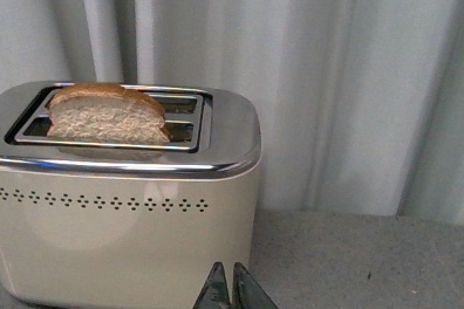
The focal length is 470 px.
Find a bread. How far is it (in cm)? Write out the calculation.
Pixel: (108, 112)
Edge pixels: (48, 109), (163, 116)
Size in the image = sqrt((163 - 48)^2 + (116 - 109)^2) = 115 px
Actual size ≈ 9.1 cm
Distance = focal length * actual size / size in the image = 470 * 9.1 / 115 = 37.2 cm
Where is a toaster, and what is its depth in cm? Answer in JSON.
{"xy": [102, 229], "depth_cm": 38.2}
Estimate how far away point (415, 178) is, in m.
0.586
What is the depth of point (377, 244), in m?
0.541
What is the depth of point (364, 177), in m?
0.584
